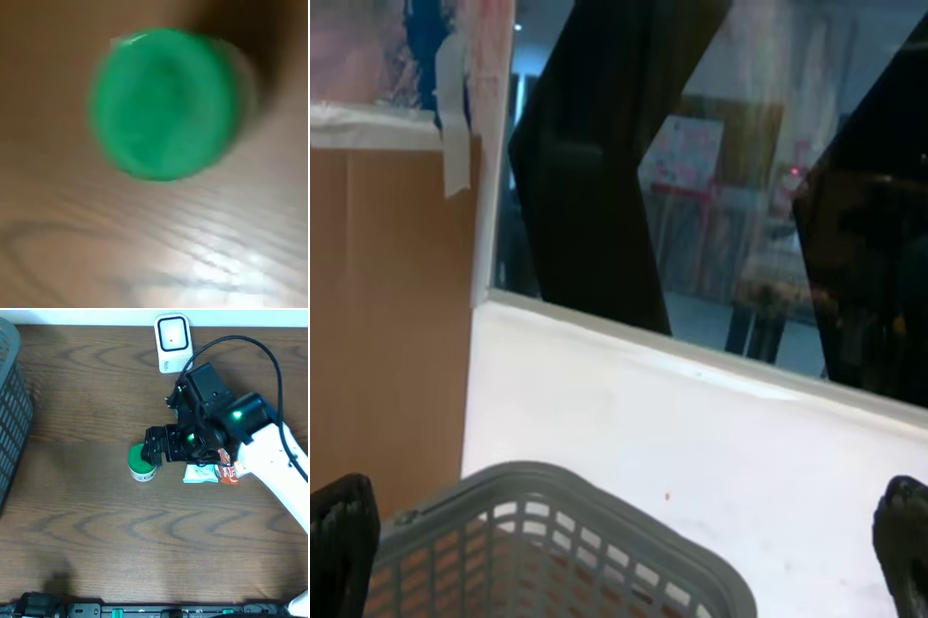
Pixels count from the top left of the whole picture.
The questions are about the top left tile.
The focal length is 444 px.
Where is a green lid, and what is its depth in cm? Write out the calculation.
Pixel: (164, 104)
Edges: (161, 179), (172, 31)
Apparent span = sqrt((172 - 161)**2 + (179 - 31)**2) = 148 px
Physical span ~ 6.0 cm
Distance = focal length * physical span / apparent span = 444 * 6.0 / 148 = 18.0 cm
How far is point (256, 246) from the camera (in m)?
0.268
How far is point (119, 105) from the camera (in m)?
0.188
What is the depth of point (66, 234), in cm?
33.1
